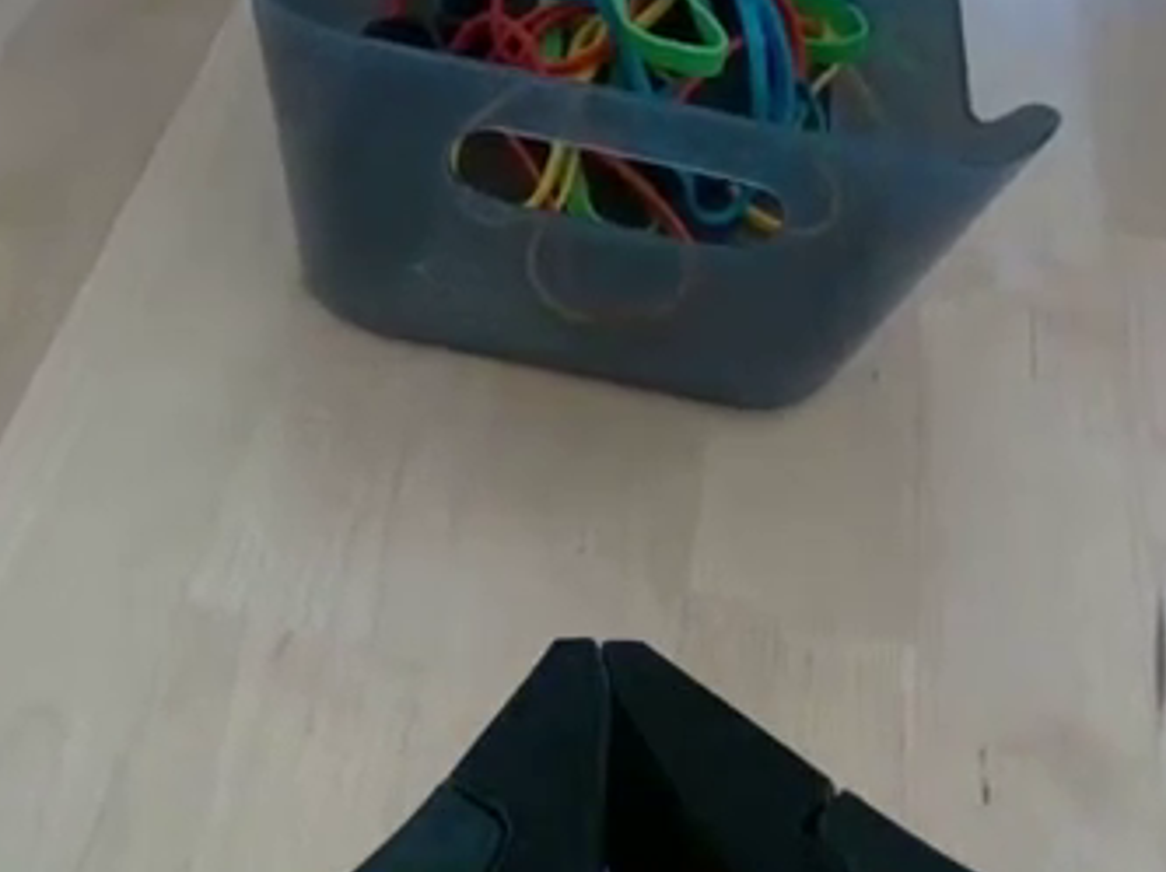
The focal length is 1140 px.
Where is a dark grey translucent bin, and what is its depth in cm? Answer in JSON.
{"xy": [716, 323], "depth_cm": 22.2}
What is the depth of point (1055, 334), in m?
0.27
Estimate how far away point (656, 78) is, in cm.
25.4
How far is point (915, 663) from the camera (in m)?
0.22
